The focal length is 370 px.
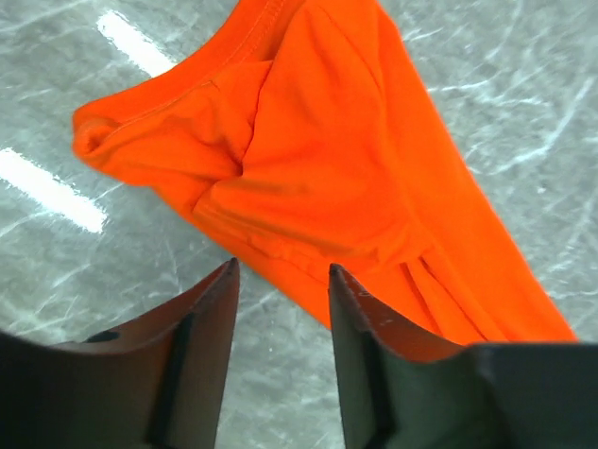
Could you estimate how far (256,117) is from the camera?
0.826 ft

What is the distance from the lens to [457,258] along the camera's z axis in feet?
1.18

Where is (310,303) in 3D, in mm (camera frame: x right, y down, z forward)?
(10, 67, 313)

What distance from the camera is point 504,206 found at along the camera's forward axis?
0.38m

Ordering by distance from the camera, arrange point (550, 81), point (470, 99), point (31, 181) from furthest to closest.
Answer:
1. point (550, 81)
2. point (470, 99)
3. point (31, 181)

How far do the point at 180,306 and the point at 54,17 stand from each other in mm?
217

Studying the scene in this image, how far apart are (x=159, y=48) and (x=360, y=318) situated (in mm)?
227

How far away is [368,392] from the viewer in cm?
7.0

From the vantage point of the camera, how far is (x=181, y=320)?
0.282ft

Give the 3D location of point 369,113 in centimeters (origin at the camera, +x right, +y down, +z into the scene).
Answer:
(5.3, -8.2, 27.6)

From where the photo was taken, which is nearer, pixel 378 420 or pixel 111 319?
pixel 378 420

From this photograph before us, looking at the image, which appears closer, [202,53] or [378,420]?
[378,420]

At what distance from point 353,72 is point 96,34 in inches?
6.51

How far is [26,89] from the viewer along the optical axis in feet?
0.71

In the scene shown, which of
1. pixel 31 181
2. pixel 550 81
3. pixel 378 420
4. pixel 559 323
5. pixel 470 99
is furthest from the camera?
pixel 559 323

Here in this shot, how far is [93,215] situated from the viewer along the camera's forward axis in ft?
0.80

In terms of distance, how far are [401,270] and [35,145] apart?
0.960 ft

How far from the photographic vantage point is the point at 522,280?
1.333 feet

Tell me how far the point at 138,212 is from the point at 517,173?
360mm

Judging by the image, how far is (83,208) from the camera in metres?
0.24

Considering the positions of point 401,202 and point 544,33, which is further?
point 544,33

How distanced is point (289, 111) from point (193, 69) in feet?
0.23

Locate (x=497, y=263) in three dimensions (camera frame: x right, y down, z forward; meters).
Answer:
(0.208, 0.041, 0.385)
